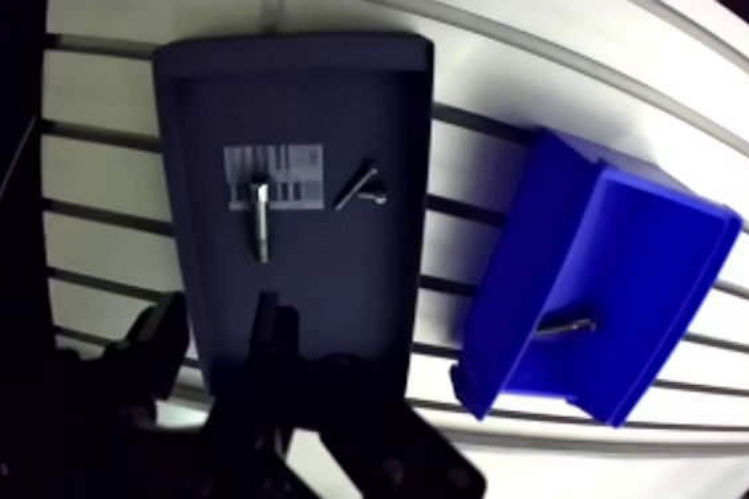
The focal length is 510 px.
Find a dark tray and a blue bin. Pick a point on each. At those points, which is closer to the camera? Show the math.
Dark tray: at (323, 94), depth ≈ 23.8 cm
Blue bin: at (611, 254), depth ≈ 28.2 cm
Comparison: 23.8 < 28.2
Closer: dark tray
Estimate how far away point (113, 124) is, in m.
0.253
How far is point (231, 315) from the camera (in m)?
0.306
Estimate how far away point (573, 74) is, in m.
0.230
